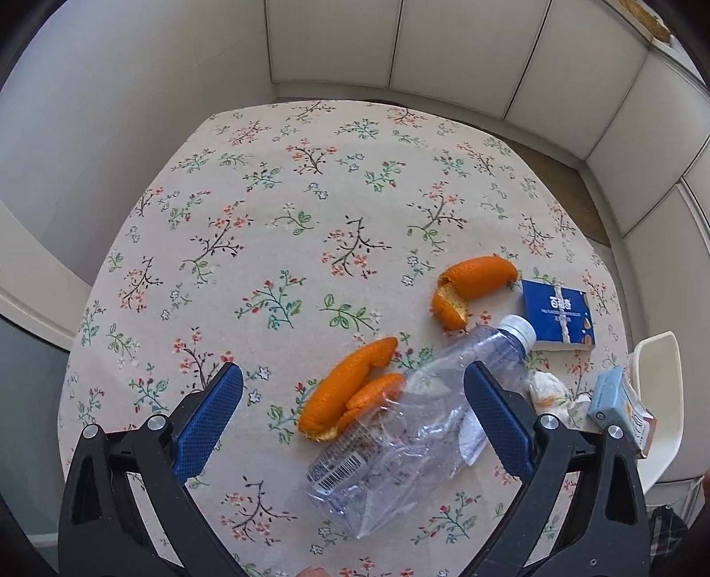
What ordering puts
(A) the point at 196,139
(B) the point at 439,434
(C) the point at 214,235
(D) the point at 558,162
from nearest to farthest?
(B) the point at 439,434 < (C) the point at 214,235 < (A) the point at 196,139 < (D) the point at 558,162

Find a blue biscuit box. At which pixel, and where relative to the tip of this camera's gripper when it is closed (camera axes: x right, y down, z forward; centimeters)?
[557,315], offset (17.5, -1.3, 5.8)

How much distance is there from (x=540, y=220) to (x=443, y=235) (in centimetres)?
14.8

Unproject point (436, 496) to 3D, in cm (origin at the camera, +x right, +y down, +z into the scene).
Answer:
(5.6, 14.3, 14.4)

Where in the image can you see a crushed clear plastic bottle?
[408, 435]

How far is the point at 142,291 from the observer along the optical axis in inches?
7.54

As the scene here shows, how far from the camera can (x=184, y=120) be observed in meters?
0.404

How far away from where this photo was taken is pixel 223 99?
0.507 metres

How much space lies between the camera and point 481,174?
272 mm

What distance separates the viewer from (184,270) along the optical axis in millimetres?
203

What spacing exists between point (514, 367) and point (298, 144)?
0.938 ft

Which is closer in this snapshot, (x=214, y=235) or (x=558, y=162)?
(x=214, y=235)

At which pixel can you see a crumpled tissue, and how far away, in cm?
[548,391], 15.9 cm

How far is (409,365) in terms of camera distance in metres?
0.186

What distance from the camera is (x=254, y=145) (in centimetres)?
26.6

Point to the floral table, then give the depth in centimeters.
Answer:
(266, 213), 22.7 centimeters

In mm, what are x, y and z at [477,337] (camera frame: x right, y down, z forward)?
(77, 29, 158)

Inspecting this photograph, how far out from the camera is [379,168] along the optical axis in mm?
252

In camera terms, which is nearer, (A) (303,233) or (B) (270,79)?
(A) (303,233)

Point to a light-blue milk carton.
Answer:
(621, 409)

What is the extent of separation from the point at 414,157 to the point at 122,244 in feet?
1.074

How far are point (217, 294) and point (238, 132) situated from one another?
22.5cm
